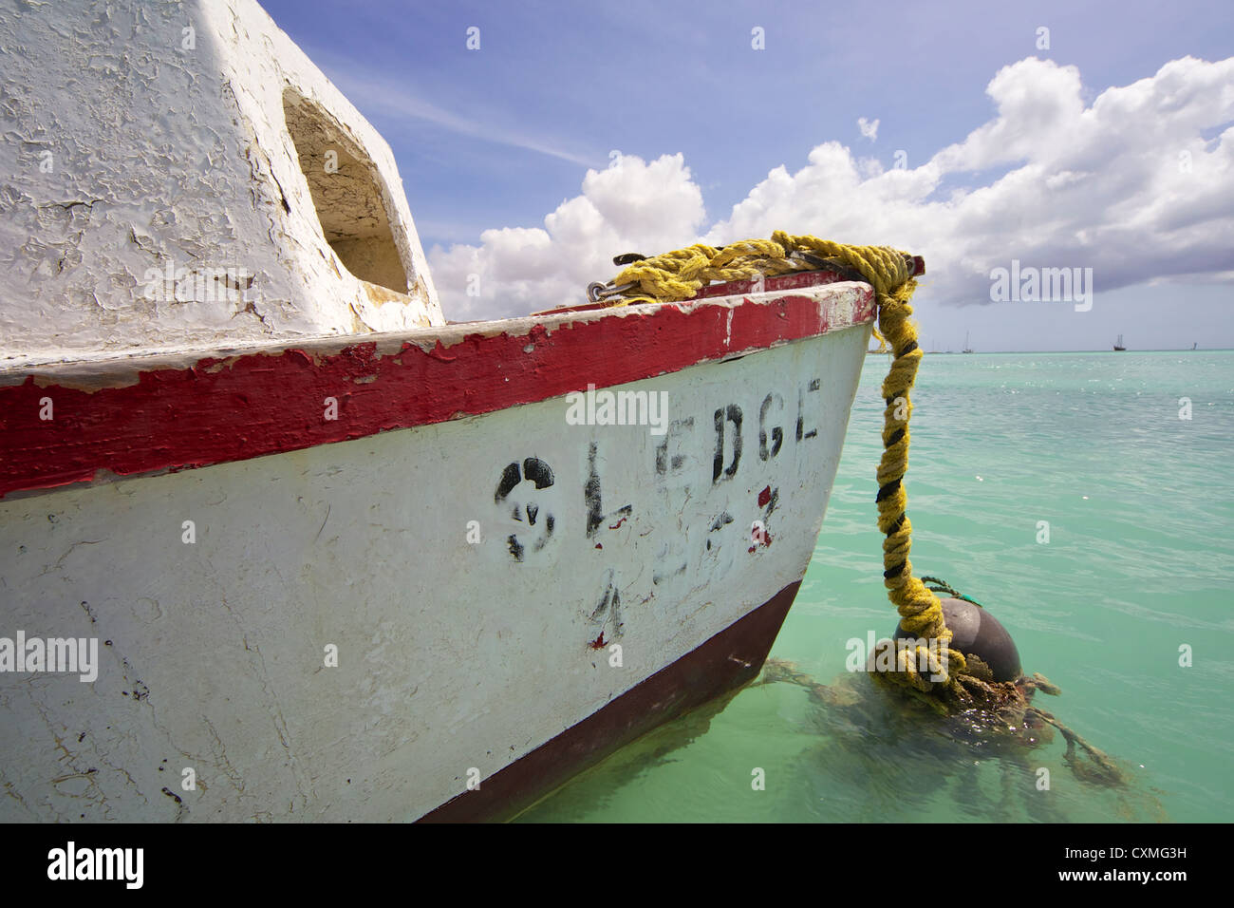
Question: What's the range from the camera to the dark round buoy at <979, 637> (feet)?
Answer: About 5.7 ft

